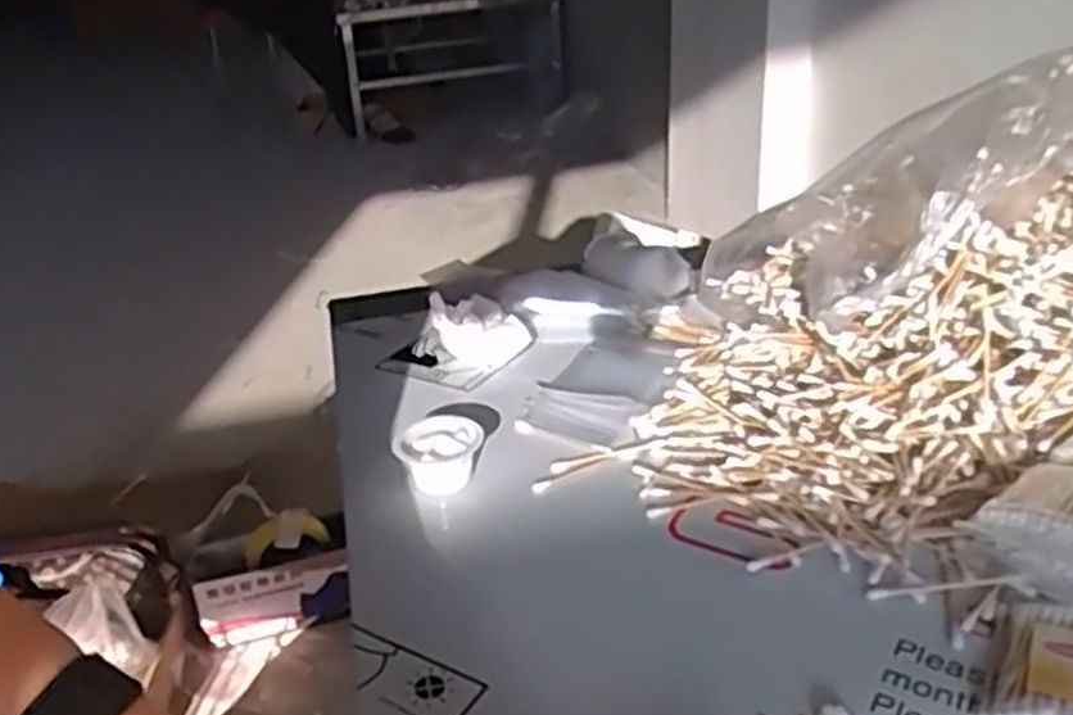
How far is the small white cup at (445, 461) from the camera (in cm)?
60.1
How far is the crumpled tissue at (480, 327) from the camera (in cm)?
75.0
